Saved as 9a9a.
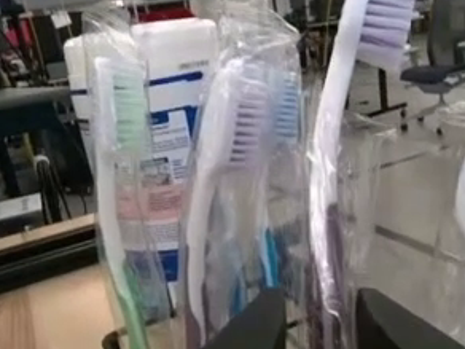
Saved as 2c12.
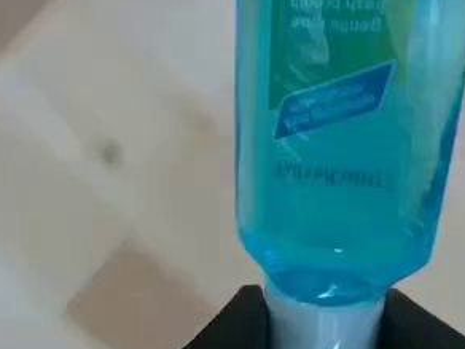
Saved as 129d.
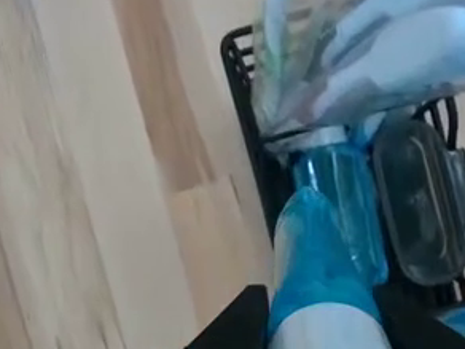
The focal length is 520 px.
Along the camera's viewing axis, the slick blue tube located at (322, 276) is 9 cm out.
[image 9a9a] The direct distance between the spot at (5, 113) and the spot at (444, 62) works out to 427 cm.
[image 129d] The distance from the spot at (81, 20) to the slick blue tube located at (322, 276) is 26 cm.
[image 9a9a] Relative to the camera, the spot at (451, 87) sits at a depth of 435 cm.
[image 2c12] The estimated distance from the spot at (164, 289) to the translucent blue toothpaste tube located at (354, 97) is 14 cm.
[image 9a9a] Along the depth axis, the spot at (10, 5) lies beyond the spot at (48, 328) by 36 cm.
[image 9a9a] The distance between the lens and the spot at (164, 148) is 34 cm.
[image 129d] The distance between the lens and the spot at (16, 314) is 30 cm.
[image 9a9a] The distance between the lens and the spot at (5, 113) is 94 cm.
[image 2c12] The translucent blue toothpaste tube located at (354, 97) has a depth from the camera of 7 cm.
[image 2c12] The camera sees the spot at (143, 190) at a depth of 19 cm.
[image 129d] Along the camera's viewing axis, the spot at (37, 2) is 31 cm out.
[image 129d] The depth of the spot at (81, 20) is 30 cm.
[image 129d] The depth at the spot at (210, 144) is 29 cm.
